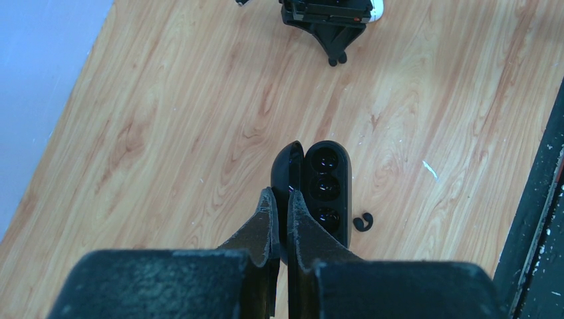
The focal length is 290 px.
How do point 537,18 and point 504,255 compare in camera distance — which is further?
point 537,18

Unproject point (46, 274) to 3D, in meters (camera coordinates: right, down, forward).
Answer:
(-0.389, 0.182, 0.460)

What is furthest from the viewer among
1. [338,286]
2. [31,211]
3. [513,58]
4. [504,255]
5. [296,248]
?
[31,211]

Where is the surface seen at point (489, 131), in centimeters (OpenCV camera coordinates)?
(26.7, -4.1, 37.6)

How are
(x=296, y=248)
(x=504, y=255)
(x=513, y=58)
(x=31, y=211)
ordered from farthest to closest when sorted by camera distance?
(x=31, y=211)
(x=513, y=58)
(x=504, y=255)
(x=296, y=248)

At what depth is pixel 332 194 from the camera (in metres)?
0.15

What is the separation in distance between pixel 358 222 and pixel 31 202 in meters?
0.54

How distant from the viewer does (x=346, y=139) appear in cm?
40.7

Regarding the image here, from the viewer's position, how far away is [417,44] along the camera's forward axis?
0.41 metres

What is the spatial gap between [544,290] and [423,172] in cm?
19.3

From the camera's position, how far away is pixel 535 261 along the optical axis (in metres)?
0.35

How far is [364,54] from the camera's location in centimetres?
41.9

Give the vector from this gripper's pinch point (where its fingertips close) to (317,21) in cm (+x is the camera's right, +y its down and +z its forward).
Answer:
(3.5, -17.5, 17.1)

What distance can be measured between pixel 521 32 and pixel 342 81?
0.24 meters

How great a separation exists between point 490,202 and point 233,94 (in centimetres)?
38.6

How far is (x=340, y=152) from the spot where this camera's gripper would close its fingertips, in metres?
0.04

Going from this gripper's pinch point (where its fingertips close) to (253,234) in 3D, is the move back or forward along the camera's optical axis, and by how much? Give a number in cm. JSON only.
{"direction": "back", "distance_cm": 6.0}

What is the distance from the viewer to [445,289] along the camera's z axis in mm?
32

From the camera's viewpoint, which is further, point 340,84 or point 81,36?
point 81,36

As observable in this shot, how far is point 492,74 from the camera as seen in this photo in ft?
1.26

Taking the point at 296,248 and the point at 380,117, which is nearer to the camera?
the point at 296,248

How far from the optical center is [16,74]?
0.42 meters

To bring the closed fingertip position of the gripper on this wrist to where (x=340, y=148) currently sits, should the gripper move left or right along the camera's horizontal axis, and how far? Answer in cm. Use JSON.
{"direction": "right", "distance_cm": 2.9}

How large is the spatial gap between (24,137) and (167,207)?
0.27 m

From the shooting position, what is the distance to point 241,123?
0.44 m

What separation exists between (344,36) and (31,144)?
20.80 inches

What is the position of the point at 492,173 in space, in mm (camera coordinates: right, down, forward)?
(265, 15, 368)
